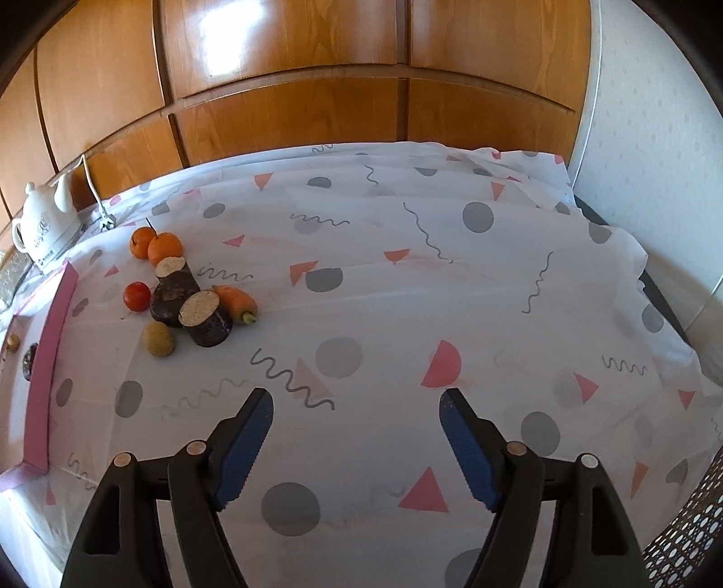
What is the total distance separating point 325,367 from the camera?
171 millimetres

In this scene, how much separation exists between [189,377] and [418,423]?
15.2 centimetres

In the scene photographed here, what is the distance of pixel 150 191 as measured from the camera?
36.7 centimetres

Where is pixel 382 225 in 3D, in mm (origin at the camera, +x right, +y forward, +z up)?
(27, 273, 92)

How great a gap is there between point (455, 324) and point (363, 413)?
9.1 centimetres

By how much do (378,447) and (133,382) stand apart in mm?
183

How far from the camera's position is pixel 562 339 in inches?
6.92

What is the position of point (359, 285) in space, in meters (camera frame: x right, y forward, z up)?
(0.003, 0.216, 0.024)

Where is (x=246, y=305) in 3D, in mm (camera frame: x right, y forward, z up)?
(-77, 186, 7)

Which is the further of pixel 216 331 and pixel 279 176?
pixel 279 176

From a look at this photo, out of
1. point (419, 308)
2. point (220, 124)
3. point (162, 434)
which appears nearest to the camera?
point (162, 434)

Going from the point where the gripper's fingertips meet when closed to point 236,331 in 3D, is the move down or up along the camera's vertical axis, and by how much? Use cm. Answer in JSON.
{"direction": "up", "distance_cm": 2.5}

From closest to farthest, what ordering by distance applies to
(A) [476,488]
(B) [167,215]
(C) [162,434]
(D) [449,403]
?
(A) [476,488], (D) [449,403], (C) [162,434], (B) [167,215]

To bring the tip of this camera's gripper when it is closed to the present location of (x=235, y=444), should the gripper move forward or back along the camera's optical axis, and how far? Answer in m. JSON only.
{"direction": "back", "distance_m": 0.054}

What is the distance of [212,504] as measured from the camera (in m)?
0.052

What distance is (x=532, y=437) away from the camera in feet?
0.433

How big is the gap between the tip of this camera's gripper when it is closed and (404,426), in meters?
0.039

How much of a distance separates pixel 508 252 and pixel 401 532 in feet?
0.791

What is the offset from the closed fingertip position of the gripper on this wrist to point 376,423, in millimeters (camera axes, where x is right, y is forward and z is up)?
(10, 16, -23)

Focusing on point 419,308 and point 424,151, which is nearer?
point 419,308

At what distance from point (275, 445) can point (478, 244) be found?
234mm

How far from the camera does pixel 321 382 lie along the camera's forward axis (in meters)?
0.164

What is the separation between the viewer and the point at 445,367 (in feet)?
0.550

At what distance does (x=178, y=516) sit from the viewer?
42 millimetres

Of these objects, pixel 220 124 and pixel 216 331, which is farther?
pixel 220 124

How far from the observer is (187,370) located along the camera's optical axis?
0.550 feet

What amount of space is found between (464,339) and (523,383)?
0.053 metres
